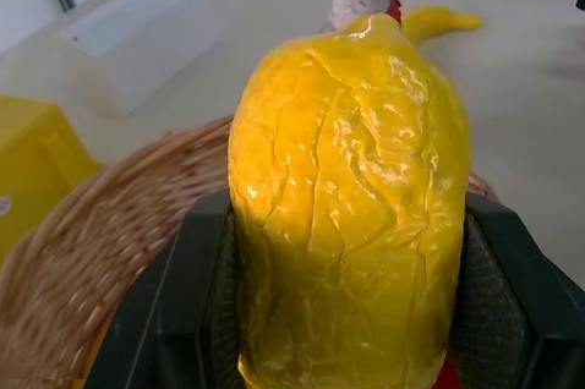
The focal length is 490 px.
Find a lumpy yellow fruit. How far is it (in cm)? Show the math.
Pixel: (348, 162)
Opposite edges: (236, 210), (461, 225)
Size in the image = √((461 - 236)² + (225 - 210)²) = 225 px
Real size ≈ 3.7 cm
Distance from the camera = focal length · real size / size in the image = 490 · 3.7 / 225 = 8.1 cm
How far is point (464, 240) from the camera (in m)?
0.08
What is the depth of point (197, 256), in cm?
7.0
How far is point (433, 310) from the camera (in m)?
0.08
